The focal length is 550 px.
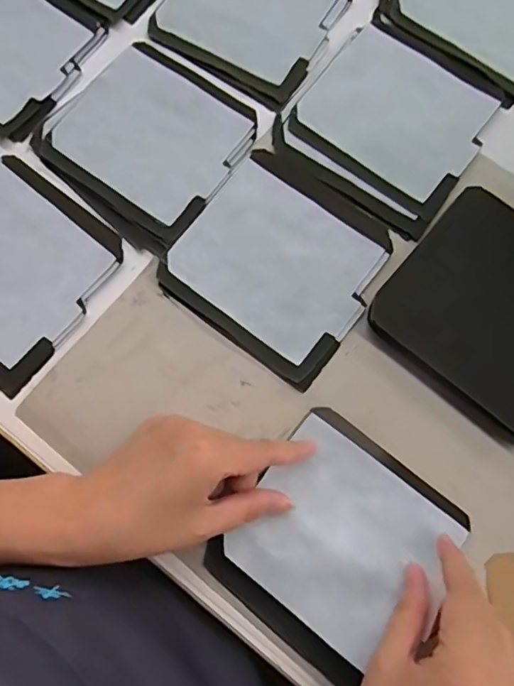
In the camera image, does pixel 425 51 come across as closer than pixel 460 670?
No

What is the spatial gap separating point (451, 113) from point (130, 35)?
26.6 cm

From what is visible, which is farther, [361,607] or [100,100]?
[100,100]

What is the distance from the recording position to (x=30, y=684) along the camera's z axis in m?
0.213

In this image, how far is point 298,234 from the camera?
0.403m

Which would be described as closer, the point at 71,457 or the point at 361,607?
the point at 361,607

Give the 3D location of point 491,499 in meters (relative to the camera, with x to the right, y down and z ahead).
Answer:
(0.153, 0.102, 0.356)

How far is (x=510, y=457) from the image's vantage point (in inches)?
14.23

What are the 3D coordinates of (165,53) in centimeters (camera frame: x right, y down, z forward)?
(-7.5, -23.7, 44.6)

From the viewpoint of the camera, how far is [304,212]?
1.337 ft

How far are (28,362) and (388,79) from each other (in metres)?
0.345

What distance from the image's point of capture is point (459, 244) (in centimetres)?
38.4

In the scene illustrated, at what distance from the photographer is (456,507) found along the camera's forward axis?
0.354 m

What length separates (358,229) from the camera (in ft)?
1.332

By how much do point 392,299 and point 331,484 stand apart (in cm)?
13.2

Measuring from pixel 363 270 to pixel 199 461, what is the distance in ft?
0.603

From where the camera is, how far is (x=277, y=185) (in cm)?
41.3

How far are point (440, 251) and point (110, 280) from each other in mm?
236

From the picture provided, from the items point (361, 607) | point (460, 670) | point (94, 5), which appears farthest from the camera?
point (94, 5)

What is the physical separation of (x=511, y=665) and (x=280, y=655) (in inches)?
5.17

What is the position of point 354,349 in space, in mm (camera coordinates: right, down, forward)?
(69, 5, 383)

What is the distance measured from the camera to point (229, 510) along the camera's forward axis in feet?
1.048

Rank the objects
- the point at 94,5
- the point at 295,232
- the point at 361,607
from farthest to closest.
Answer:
the point at 94,5
the point at 295,232
the point at 361,607
